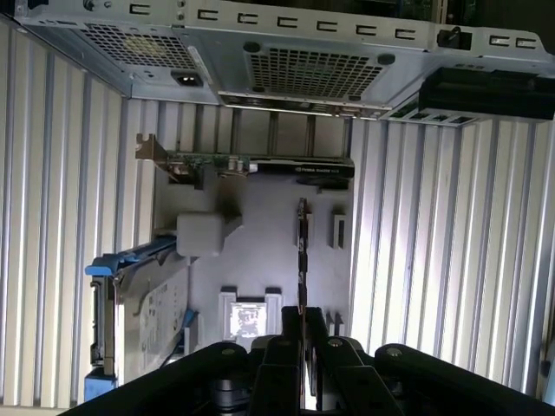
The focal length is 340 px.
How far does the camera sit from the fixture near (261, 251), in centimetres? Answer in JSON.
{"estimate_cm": 35.9}

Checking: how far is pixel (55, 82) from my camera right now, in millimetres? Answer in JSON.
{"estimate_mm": 350}

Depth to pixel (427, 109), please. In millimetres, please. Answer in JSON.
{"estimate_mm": 233}

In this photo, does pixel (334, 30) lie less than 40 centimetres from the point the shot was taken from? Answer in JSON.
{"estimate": true}

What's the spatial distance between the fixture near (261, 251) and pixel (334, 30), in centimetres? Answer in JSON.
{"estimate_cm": 22.7}

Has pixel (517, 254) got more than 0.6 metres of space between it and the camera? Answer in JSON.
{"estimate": false}

